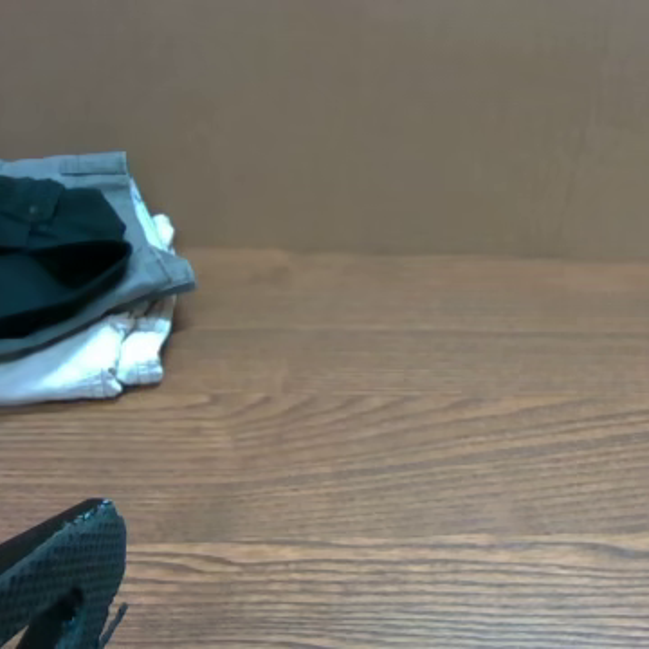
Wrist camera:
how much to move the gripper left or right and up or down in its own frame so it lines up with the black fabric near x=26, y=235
25.3 cm left; 4.4 cm down
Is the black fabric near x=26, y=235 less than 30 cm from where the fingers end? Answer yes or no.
No
